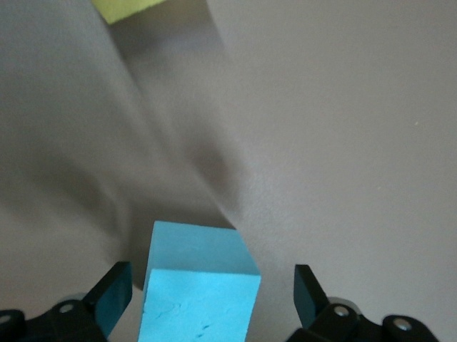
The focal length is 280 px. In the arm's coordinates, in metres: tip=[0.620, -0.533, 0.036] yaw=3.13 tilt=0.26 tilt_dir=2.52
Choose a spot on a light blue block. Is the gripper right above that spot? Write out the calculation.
Light blue block: pixel (202, 283)
Where the gripper would land: (213, 278)
Error right in the image ~ -0.008 m
Error up in the image ~ 0.009 m
Image right, in the arm's axes = (cos(yaw), sin(yaw)) = (cos(3.13), sin(3.13)) = (-1.000, 0.012)
Image up, in the arm's axes = (-sin(yaw), cos(yaw)) = (-0.012, -1.000)
Move = error right * image right + error up * image up = -0.008 * (-1.000, 0.012) + 0.009 * (-0.012, -1.000) = (0.008, -0.009) m
New position = tip + move = (0.620, -0.533) + (0.008, -0.009) = (0.628, -0.542) m
Distance to move = sqrt(0.008**2 + (-0.009)**2) = 0.012 m
Lined up (within 0.02 m)? 0.012 < 0.02, so yes
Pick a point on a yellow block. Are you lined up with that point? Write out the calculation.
Yellow block: pixel (113, 11)
Where the gripper would land: (213, 278)
Error right in the image ~ -0.045 m
Error up in the image ~ 0.149 m
Image right, in the arm's axes = (cos(yaw), sin(yaw)) = (cos(3.13), sin(3.13)) = (-1.000, 0.012)
Image up, in the arm's axes = (-sin(yaw), cos(yaw)) = (-0.012, -1.000)
Move = error right * image right + error up * image up = -0.045 * (-1.000, 0.012) + 0.149 * (-0.012, -1.000) = (0.043, -0.150) m
New position = tip + move = (0.620, -0.533) + (0.043, -0.150) = (0.663, -0.683) m
Distance to move = sqrt(0.043**2 + (-0.150)**2) = 0.156 m
Lined up (within 0.02 m)? 0.156 >= 0.02, so no
